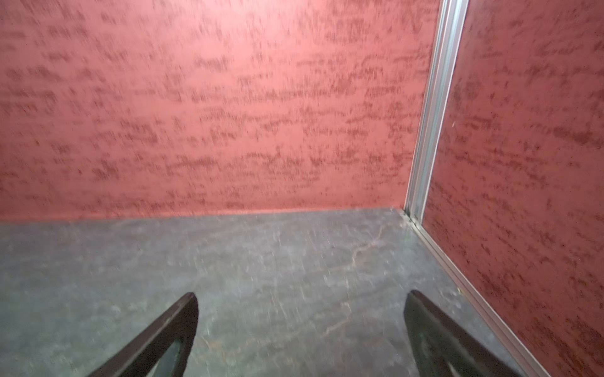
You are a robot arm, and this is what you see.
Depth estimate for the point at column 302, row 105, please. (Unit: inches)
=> 18.1 inches
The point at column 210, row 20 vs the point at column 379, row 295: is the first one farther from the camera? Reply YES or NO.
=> YES
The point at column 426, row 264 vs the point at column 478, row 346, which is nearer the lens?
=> the point at column 478, row 346
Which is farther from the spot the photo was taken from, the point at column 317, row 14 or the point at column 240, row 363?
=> the point at column 317, row 14
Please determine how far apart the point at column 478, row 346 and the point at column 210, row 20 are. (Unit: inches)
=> 20.4 inches
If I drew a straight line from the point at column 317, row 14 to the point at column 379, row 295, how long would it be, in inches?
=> 18.4 inches
